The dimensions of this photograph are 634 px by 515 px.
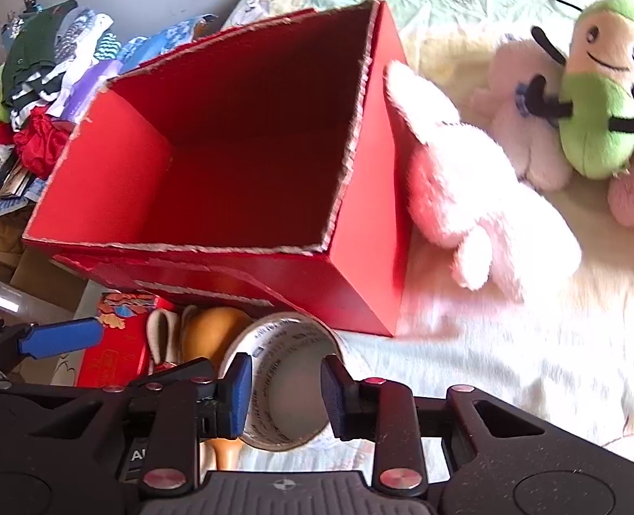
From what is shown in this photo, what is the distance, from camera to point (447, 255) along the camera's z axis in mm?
275

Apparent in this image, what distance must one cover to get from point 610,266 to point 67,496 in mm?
302

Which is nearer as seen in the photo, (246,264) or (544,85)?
(246,264)

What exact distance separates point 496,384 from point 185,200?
12.63 inches

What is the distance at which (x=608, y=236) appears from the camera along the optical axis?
0.761ft

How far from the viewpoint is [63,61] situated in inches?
22.30

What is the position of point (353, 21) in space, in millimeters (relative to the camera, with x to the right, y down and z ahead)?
(29, -167, 250)

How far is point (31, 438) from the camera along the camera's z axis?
54mm

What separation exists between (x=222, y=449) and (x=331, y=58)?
29.5 centimetres

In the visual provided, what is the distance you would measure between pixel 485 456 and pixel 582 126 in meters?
0.231

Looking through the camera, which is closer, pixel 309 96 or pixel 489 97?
pixel 489 97

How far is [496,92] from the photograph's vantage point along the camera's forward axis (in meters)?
0.269

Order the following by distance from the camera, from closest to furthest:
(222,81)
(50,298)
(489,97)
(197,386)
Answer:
(197,386), (489,97), (222,81), (50,298)

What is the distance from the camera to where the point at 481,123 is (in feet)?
0.941

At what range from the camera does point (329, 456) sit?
0.783 ft

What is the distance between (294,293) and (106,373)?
0.619 feet

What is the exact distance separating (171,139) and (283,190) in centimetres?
16.2

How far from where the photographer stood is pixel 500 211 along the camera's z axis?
8.57 inches

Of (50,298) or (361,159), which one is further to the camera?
(50,298)

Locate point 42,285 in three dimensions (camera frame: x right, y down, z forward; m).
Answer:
(-0.889, 0.085, 1.091)

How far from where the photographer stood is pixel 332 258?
164mm

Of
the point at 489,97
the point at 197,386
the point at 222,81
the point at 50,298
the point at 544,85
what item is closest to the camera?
the point at 197,386

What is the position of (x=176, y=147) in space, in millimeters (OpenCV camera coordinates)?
(-156, -125, 423)
